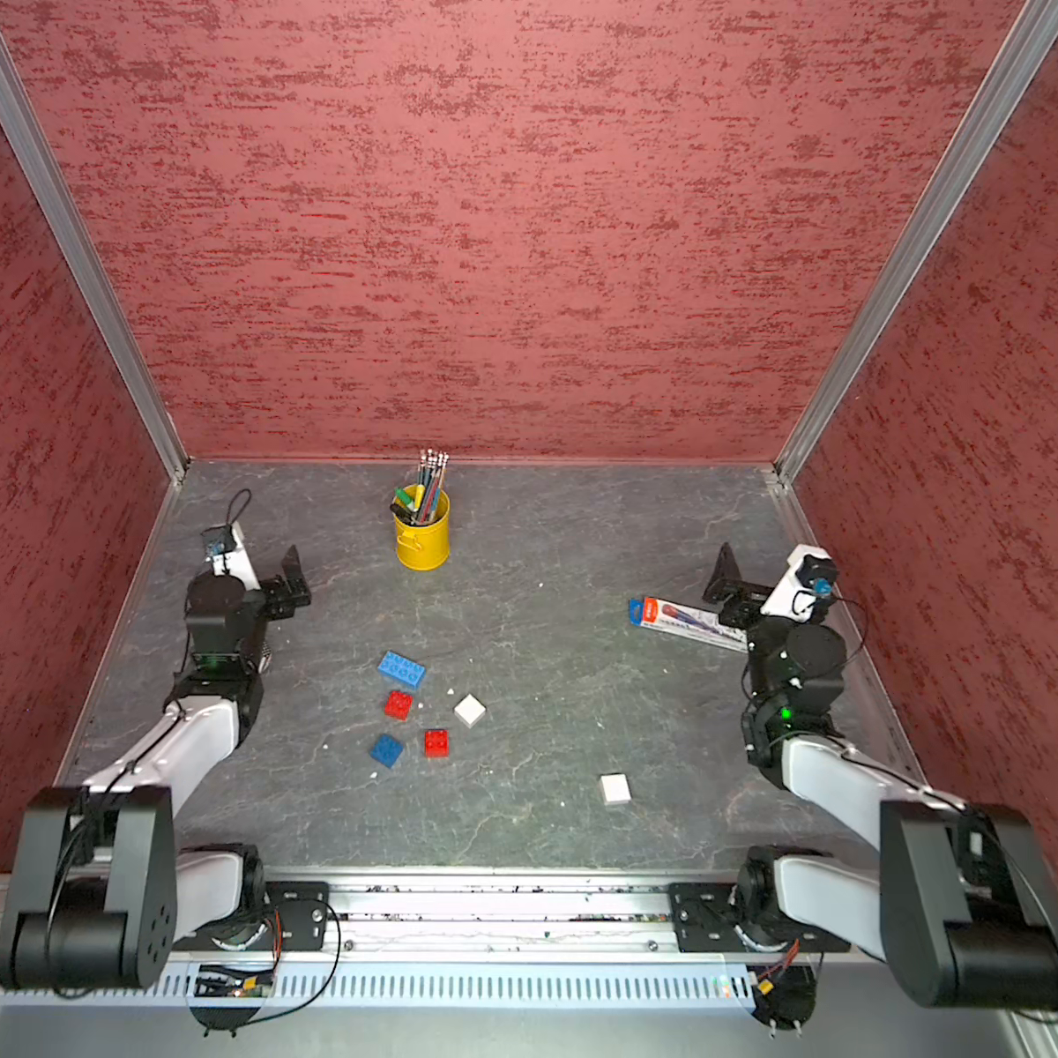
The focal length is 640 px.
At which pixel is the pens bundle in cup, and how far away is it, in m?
(417, 505), 1.018 m
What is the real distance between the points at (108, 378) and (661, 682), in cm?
99.6
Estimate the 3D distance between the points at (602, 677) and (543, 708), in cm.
10.6
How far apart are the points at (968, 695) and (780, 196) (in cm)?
71.3
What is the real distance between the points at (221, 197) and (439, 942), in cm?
99.4
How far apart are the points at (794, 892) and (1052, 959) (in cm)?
23.2
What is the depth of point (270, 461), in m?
1.252
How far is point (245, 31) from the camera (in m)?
0.729
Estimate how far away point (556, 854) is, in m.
0.803
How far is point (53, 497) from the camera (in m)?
0.889
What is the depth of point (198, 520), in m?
1.154
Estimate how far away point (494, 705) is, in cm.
92.5
